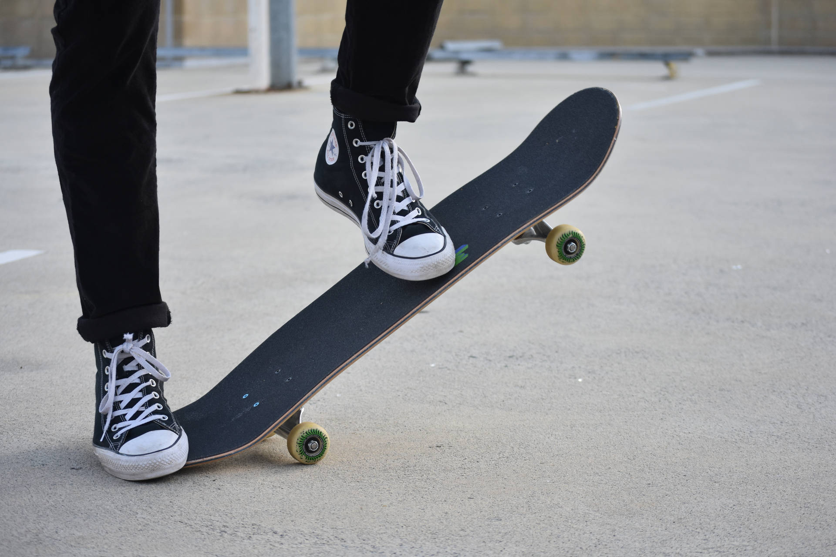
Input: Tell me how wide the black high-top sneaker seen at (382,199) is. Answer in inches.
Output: 4.3 in
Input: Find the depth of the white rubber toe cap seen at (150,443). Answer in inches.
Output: 61.8 in
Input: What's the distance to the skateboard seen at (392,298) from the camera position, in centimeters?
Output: 173.3 cm
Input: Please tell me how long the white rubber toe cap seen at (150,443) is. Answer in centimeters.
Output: 7.4 cm
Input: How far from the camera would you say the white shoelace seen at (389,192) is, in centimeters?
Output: 170.6 cm
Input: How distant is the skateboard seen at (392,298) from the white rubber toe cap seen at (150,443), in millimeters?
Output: 381 mm
